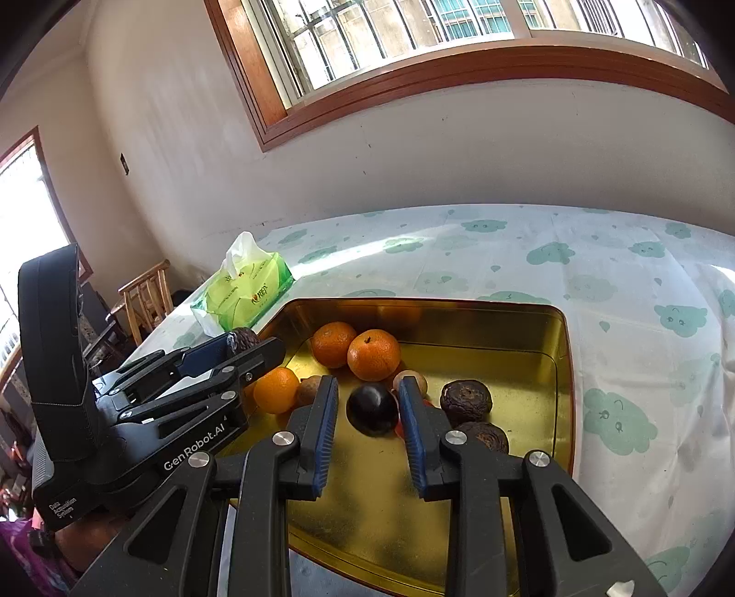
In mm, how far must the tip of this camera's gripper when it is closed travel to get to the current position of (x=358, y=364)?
81

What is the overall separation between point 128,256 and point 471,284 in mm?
2912

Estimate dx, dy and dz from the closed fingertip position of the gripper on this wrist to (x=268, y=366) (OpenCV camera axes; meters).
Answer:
(-0.061, -0.004, 0.035)

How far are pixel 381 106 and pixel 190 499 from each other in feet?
2.188

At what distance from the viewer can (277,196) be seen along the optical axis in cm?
84.5

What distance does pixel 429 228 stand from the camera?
411mm

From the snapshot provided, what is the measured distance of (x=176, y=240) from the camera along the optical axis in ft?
5.450

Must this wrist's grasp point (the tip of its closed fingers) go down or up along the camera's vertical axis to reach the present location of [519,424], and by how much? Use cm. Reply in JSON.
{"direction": "down", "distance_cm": 3.5}

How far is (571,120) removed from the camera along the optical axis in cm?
31.0

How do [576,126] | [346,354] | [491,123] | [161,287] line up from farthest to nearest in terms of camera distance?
[161,287]
[491,123]
[576,126]
[346,354]

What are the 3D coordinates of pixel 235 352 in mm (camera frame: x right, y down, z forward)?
(-83, 25, 166)

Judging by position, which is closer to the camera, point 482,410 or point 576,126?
point 482,410

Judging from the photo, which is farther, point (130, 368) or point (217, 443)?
point (130, 368)

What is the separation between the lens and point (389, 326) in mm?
235

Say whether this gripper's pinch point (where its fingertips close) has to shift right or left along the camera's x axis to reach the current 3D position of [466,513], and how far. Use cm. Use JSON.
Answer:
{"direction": "right", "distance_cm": 2.0}

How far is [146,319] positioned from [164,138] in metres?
0.919

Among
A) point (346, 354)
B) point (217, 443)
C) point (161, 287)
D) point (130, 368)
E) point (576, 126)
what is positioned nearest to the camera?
point (217, 443)

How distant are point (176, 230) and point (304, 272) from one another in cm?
170.6

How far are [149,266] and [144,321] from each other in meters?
1.490

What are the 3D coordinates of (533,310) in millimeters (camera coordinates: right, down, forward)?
(108, -1, 161)

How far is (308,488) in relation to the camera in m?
0.064

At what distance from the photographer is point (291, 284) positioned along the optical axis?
0.400m

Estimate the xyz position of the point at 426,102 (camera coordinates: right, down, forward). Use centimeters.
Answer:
(11.8, -42.0, 44.2)

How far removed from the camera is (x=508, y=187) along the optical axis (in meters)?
0.473

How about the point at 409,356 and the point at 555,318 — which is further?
the point at 409,356

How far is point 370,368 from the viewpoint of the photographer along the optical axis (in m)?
0.207

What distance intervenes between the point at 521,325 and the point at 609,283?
0.151 meters
